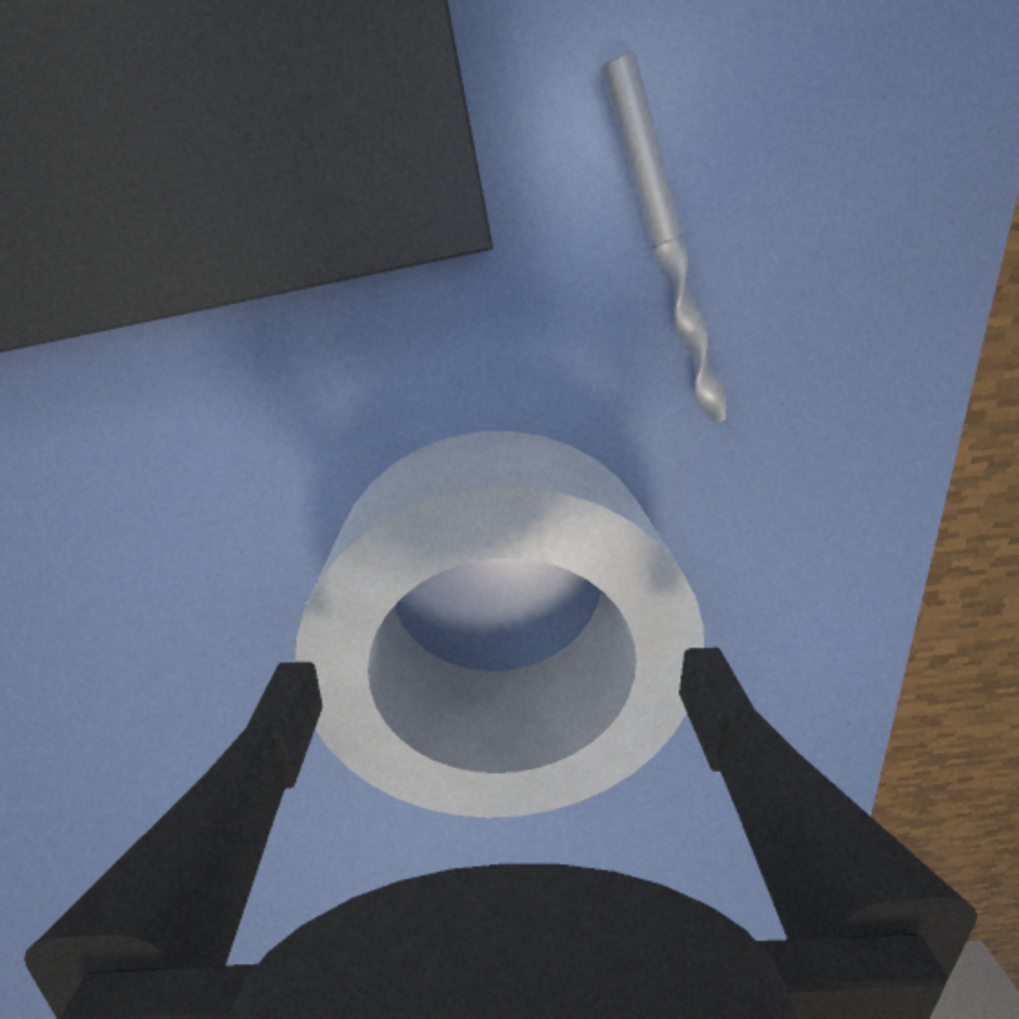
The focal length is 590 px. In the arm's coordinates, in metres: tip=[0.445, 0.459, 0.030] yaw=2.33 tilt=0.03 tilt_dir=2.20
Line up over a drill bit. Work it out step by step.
Drill bit: pixel (661, 219)
Where the gripper would land: (492, 538)
Offset right in the image: about 0.048 m
Offset up in the image: about 0.097 m
Image right, in the arm's axes = (cos(yaw), sin(yaw)) = (cos(2.33), sin(2.33)) = (-0.688, 0.725)
Image up, in the arm's axes = (-sin(yaw), cos(yaw)) = (-0.725, -0.688)
Move = offset right * image right + offset up * image up = 0.048 * (-0.688, 0.725) + 0.097 * (-0.725, -0.688) = (-0.103, -0.032) m
New position = tip + move = (0.445, 0.459) + (-0.103, -0.032) = (0.342, 0.427) m
Length of the move = sqrt((-0.103)^2 + (-0.032)^2) = 0.108 m
Lined up to begin with (within 0.02 m)? 0.108 >= 0.02, so no
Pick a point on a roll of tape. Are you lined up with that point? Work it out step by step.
Roll of tape: pixel (517, 714)
Where the gripper would land: (492, 538)
Offset right in the image: about 0.006 m
Offset up in the image: about -0.057 m
Image right, in the arm's axes = (cos(yaw), sin(yaw)) = (cos(2.33), sin(2.33)) = (-0.688, 0.725)
Image up, in the arm's axes = (-sin(yaw), cos(yaw)) = (-0.725, -0.688)
Move = offset right * image right + offset up * image up = 0.006 * (-0.688, 0.725) + (-0.057) * (-0.725, -0.688) = (0.037, 0.044) m
New position = tip + move = (0.445, 0.459) + (0.037, 0.044) = (0.482, 0.503) m
Length of the move = sqrt(0.037^2 + 0.044^2) = 0.057 m
Lined up (within 0.02 m)? 0.057 >= 0.02, so no
